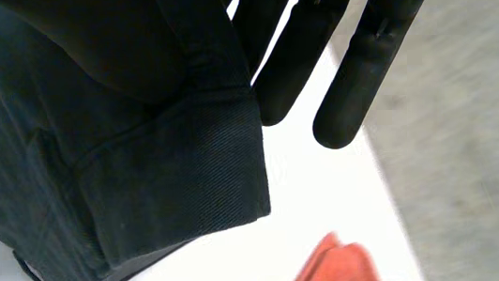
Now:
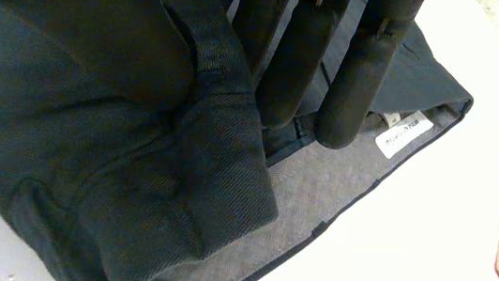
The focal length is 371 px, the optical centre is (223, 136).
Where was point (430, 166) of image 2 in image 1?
[212, 265]
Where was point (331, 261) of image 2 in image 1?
out of view
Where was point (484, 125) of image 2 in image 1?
[290, 231]
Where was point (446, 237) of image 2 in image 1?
out of view
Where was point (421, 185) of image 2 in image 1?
out of view
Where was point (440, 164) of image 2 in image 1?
[224, 264]
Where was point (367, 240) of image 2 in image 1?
out of view
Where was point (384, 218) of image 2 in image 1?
out of view
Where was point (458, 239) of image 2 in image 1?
out of view
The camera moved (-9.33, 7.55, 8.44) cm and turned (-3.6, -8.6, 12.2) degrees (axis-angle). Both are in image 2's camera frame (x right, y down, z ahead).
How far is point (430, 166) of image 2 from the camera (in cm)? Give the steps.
Same point in image 1: (212, 265)
Lens distortion: small
Corrected for the turn = (212, 265) rotated by (3.6, 8.6, -12.2) degrees = (292, 234)
Shift in x = 292 - 430 = -138 px
Pixels from centre = 292 - 223 = 69 px
Depth = (focal length · move right - pixels from centre · move ahead) / shift = (371 · (-9.33) - 69 · 8.44) / (-138) = (-3461.43 - 582.36) / (-138) = -4043.79 / (-138) = 29.3 cm
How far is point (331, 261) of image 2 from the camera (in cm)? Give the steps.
Same point in image 1: out of view, so can't triangulate
Depth by eye ≈ 19.7 cm
